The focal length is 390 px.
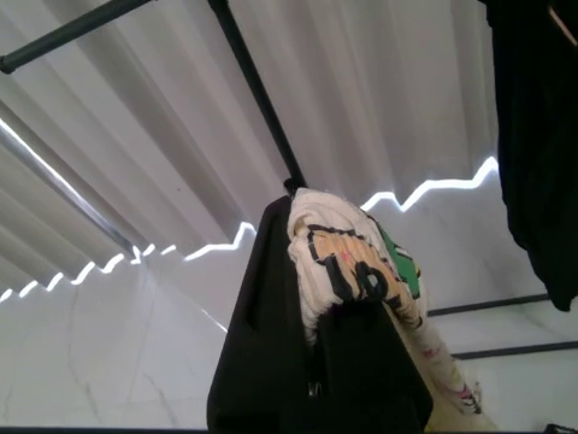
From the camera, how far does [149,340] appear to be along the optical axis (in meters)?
1.554

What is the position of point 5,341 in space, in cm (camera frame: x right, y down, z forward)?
(-140.6, 62.0, 182.8)

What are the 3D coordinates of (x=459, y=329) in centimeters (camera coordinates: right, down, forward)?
(49.9, 33.2, 118.6)

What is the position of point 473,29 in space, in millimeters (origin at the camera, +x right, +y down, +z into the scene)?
(503, -513, 1102)

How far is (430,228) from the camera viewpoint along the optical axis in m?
1.417

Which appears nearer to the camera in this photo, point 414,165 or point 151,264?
point 414,165

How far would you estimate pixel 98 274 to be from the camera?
73.39 inches

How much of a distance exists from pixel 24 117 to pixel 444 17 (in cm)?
131.2

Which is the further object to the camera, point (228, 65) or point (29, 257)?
point (29, 257)

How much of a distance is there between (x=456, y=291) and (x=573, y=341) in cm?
30.5

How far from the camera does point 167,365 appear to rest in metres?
1.459

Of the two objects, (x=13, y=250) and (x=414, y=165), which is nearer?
(x=414, y=165)

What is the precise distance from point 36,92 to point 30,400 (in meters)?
1.289

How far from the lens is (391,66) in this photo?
1.173m

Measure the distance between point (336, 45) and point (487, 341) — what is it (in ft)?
3.071

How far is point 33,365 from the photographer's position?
5.529 feet

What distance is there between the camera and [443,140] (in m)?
1.377

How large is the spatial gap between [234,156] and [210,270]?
21.07 inches

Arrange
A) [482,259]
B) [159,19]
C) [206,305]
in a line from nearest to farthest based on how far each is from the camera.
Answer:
1. [159,19]
2. [482,259]
3. [206,305]

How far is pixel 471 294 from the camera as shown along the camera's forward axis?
123.7 centimetres

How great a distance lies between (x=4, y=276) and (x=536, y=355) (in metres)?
2.323

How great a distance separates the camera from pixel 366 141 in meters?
1.378

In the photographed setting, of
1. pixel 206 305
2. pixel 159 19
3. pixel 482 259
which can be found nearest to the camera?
pixel 159 19
